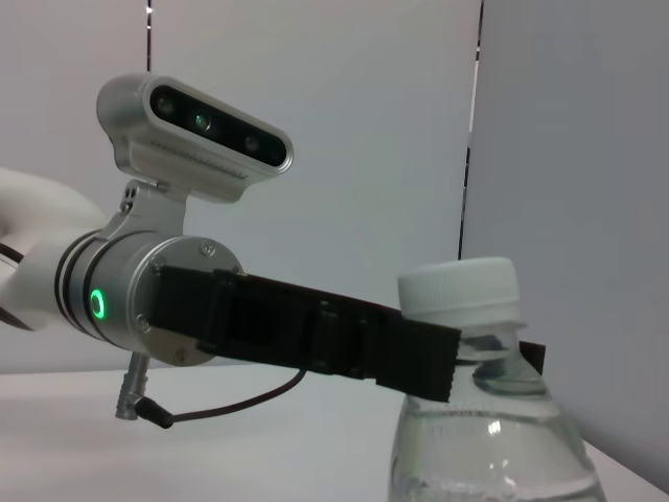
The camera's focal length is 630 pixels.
The spot at 207,374 has a depth from the camera of 72.7 cm.
In this image, the depth of the spot at 547,287 is roughly 69.5 cm.
The spot at 643,407 sits 56.8 cm from the camera.
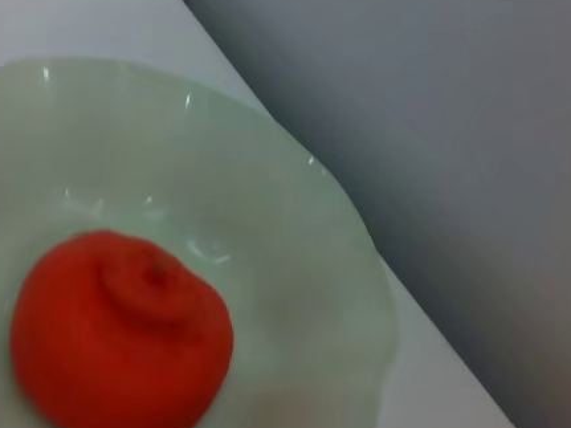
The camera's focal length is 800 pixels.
The spot at 319,27 has a depth from the camera of 45.1 cm.
In this image, the depth of the spot at 521,176 is roughly 38.9 cm.
The spot at 149,93 sits 36.7 cm from the camera.
